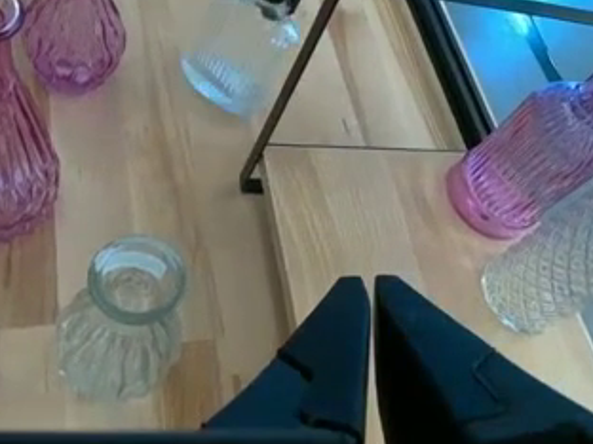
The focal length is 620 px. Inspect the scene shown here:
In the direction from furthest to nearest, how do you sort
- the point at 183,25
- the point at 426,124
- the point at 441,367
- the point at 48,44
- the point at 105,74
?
the point at 426,124
the point at 183,25
the point at 105,74
the point at 48,44
the point at 441,367

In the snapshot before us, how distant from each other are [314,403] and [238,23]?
38.2 centimetres

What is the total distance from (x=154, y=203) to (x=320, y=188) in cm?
10.3

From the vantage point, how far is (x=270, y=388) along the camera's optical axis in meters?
0.07

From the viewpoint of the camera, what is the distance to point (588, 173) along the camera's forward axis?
1.141 feet

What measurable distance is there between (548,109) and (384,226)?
11.7cm

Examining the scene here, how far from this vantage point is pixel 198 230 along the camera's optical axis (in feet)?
1.28

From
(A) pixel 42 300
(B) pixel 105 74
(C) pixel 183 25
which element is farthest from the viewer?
(C) pixel 183 25

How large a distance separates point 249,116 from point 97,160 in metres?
0.11

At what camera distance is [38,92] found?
1.300ft

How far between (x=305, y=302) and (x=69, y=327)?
121 millimetres

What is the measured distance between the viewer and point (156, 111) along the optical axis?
42.1 centimetres

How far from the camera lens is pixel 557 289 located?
0.34m

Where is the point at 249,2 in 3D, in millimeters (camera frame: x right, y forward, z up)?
(-30, 402, 145)

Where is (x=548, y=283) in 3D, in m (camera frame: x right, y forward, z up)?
(0.140, 0.339, -0.034)

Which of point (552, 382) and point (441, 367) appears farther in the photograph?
point (552, 382)

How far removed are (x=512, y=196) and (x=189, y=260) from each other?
0.660 ft

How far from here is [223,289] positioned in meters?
0.38

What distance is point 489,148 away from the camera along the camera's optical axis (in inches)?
15.01

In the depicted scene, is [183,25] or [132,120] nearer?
[132,120]

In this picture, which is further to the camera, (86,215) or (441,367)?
(86,215)

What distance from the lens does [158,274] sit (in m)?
0.25

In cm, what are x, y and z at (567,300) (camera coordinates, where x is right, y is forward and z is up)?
(14.9, 33.7, -4.3)
